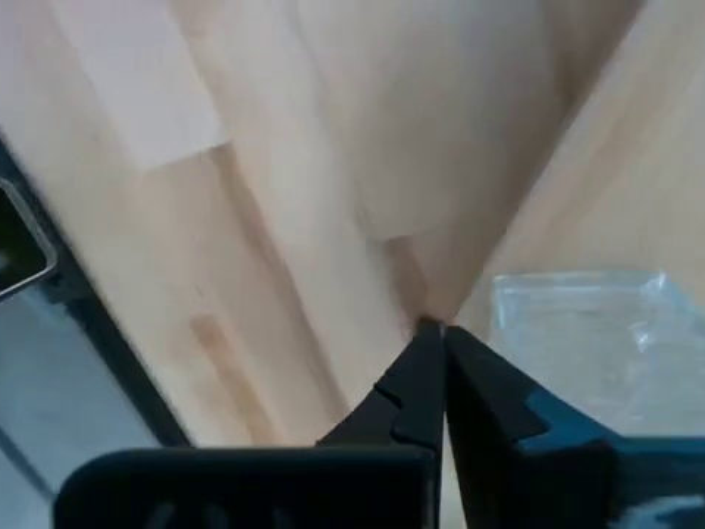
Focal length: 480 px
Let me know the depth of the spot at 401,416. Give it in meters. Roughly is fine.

0.06 m

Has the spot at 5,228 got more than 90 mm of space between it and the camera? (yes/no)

yes

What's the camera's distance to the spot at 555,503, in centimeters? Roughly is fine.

5 cm

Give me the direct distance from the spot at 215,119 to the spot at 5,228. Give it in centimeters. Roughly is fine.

10 cm

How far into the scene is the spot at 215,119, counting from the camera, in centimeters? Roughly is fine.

19 cm

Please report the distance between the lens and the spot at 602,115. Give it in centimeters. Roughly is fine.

12 cm

